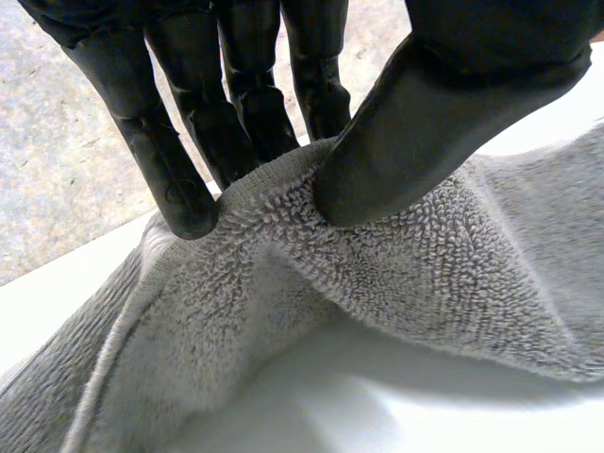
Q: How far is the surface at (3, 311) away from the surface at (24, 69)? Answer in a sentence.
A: Measured in 3D, the distance from the surface at (3, 311) to the surface at (24, 69) is 0.343m.
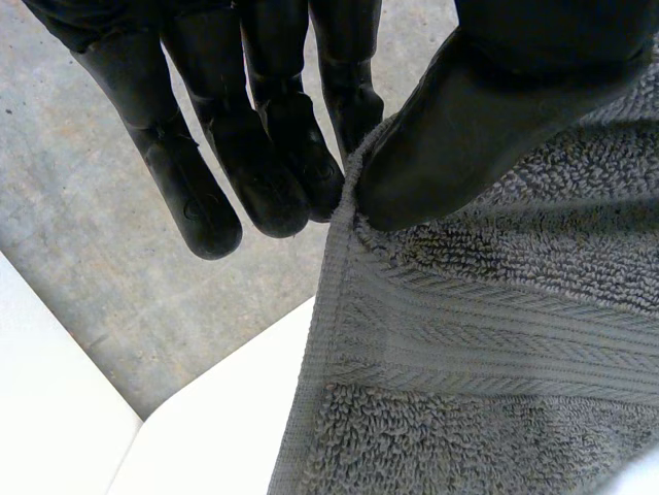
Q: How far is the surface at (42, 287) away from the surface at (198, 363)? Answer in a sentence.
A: Measured in 3D, the distance from the surface at (42, 287) to the surface at (198, 363) is 0.252m.
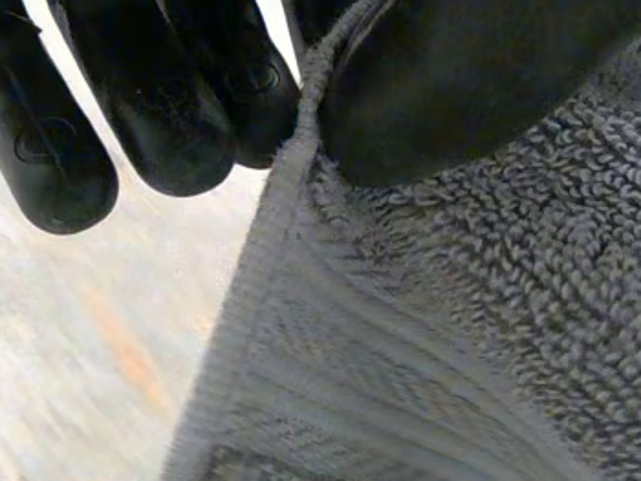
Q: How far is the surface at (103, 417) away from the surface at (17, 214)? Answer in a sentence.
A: Measured in 3D, the distance from the surface at (103, 417) to the surface at (17, 214) is 0.181m.
